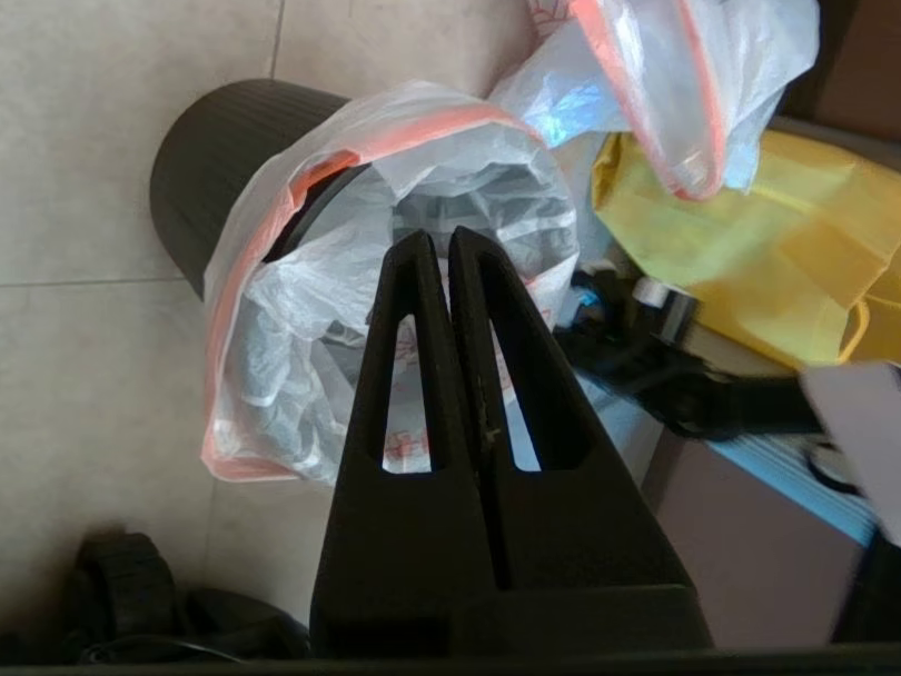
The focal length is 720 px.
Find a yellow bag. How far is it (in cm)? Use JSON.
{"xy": [805, 257], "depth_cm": 72.9}
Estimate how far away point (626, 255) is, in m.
0.942
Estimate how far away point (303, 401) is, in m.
0.433
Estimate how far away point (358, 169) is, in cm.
38.1
